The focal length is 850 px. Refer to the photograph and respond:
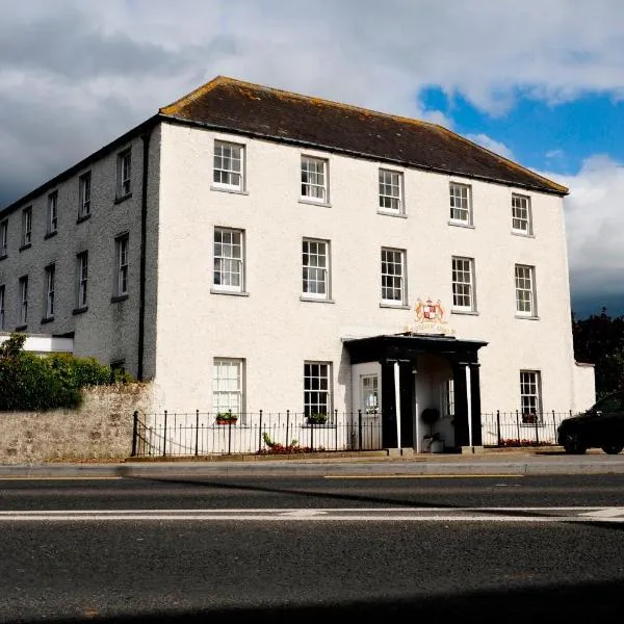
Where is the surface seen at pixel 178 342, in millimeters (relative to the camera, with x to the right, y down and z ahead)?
(-3580, 822, 22812)

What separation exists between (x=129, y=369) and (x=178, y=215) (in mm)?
4491

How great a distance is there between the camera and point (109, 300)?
83.3 ft

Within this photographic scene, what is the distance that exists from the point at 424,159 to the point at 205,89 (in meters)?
7.71

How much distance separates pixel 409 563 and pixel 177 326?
17.6m

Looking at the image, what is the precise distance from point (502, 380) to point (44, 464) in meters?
15.7

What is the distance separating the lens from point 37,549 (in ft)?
20.9

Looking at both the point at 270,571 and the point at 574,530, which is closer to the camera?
the point at 270,571

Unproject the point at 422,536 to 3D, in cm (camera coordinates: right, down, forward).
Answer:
(91, 183, 696)

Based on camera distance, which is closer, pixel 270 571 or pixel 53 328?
pixel 270 571

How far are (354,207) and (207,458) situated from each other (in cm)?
971

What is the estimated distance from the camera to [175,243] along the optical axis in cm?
2322

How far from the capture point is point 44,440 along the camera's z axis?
66.1 ft

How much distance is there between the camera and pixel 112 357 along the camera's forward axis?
80.9 feet

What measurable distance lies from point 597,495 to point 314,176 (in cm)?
1740

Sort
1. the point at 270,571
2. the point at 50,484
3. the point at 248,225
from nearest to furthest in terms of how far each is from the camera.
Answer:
1. the point at 270,571
2. the point at 50,484
3. the point at 248,225

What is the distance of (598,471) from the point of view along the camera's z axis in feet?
50.9

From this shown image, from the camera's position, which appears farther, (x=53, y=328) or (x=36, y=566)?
(x=53, y=328)

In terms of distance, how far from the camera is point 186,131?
23.9 m

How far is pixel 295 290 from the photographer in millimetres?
24938

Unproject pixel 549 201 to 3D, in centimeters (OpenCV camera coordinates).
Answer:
(872, -406, 3123)

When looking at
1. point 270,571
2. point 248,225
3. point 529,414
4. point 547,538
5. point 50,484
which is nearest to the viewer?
point 270,571

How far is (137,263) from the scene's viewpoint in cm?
2402
